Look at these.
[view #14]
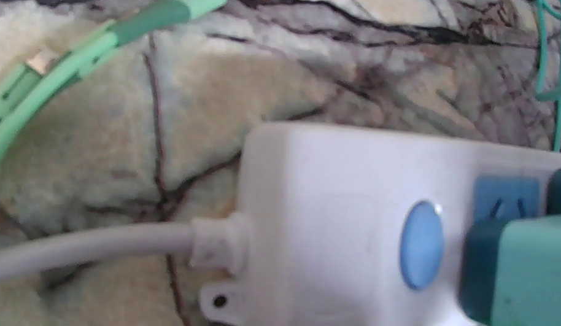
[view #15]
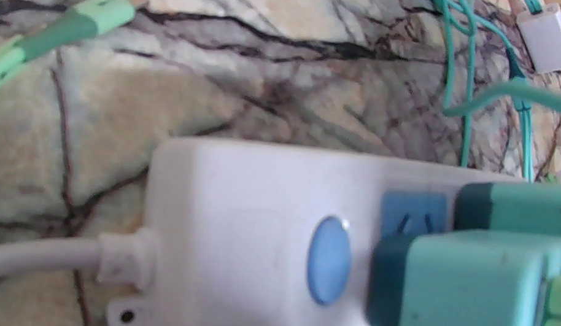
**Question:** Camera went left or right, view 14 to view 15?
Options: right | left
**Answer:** right

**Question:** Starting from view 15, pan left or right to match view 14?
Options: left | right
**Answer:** left

